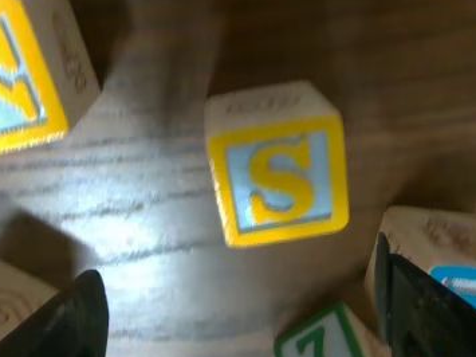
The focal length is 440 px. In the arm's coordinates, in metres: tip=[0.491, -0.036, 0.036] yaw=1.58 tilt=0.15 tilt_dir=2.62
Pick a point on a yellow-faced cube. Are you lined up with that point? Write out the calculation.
Yellow-faced cube: pixel (272, 124)
Spot straight below the gripper: (221, 210)
Error right in the picture: about 0.009 m
Error up in the picture: about 0.037 m
Picture right, in the arm's axes = (cos(yaw), sin(yaw)) = (cos(1.58), sin(1.58)) = (-0.009, 1.000)
Picture up, in the arm's axes = (-sin(yaw), cos(yaw)) = (-1.000, -0.009)
Move = error right * picture right + error up * picture up = 0.009 * (-0.009, 1.000) + 0.037 * (-1.000, -0.009) = (-0.037, 0.009) m
New position = tip + move = (0.491, -0.036) + (-0.037, 0.009) = (0.454, -0.027) m
Length of the move = sqrt((-0.037)^2 + 0.009^2) = 0.038 m
Lined up (within 0.02 m)? 0.038 >= 0.02, so no
